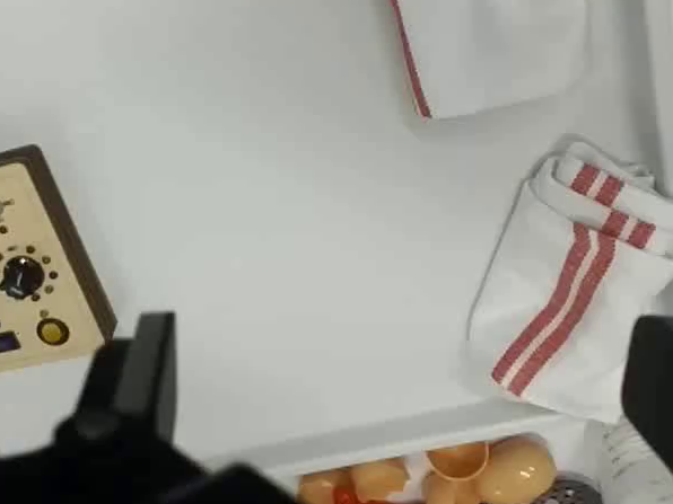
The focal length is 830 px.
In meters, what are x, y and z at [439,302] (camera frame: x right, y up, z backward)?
(0.069, -0.035, -0.577)

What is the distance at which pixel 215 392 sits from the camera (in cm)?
61.6

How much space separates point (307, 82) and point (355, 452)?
28.4 centimetres

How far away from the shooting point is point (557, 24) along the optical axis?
43.1 cm

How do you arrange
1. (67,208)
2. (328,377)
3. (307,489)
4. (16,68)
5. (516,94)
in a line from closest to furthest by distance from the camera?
(516,94) → (16,68) → (67,208) → (328,377) → (307,489)

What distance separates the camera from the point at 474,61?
0.453 m

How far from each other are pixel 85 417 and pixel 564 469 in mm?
585

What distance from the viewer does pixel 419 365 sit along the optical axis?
1.977 ft

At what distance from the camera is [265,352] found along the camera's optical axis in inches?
23.50

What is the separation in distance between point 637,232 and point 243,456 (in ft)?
1.098

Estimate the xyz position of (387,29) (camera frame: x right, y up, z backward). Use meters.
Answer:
(0.029, 0.128, -0.484)

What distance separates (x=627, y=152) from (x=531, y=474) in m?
0.239

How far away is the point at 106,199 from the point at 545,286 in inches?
11.26

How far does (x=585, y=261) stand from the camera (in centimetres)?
51.0

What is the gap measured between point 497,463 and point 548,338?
0.124 metres

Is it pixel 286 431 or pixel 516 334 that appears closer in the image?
pixel 516 334

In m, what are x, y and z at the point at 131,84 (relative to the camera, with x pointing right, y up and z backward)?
(-0.125, 0.103, -0.494)

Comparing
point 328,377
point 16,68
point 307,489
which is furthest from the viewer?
point 307,489

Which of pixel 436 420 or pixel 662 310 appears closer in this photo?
pixel 662 310

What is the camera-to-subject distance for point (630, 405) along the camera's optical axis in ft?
0.552

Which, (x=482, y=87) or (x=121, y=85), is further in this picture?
(x=121, y=85)

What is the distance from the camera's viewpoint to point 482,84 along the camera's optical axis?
0.458 metres

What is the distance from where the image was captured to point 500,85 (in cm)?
45.6
